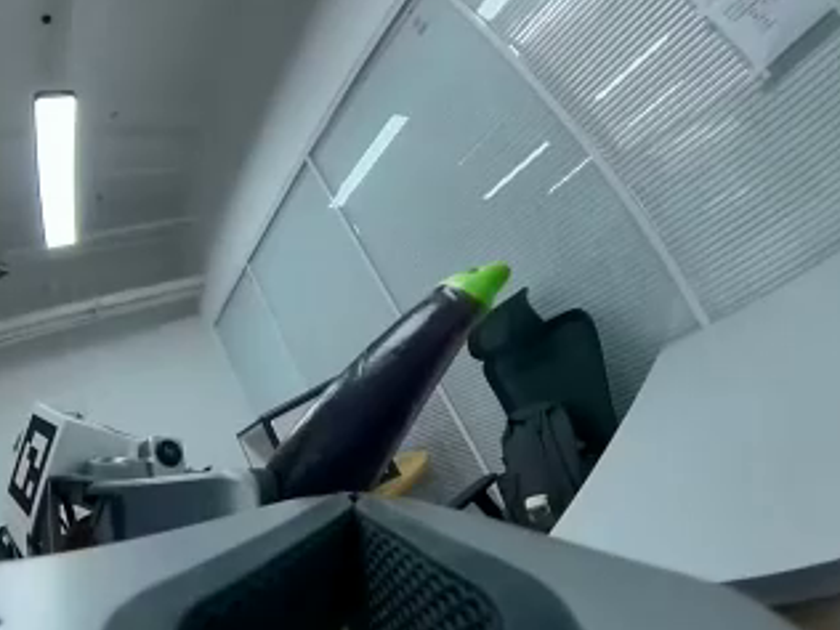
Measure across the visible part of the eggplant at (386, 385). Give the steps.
Actual span ~ 3.4 cm
Endpoints: (356, 358), (419, 414)
Span in pixels = sqrt((419 - 356)**2 + (414 - 358)**2) = 84 px
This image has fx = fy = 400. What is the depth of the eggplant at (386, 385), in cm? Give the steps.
Distance from the camera = focal length * actual span / span in pixels = 400 * 3.4 / 84 = 16.2 cm
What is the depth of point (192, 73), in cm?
258.6
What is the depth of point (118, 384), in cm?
318.8
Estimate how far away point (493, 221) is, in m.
1.505
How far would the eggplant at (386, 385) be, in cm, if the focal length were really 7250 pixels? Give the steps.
Distance from the camera = focal length * actual span / span in pixels = 7250 * 3.4 / 84 = 293.5 cm
